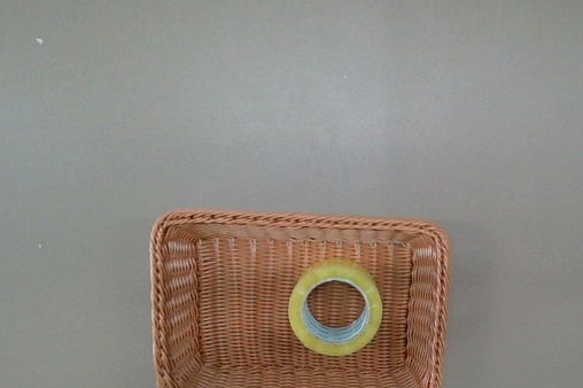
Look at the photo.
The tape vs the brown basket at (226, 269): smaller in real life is the tape.
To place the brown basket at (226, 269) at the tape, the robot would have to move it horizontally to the right in the image.
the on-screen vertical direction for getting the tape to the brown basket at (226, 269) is up
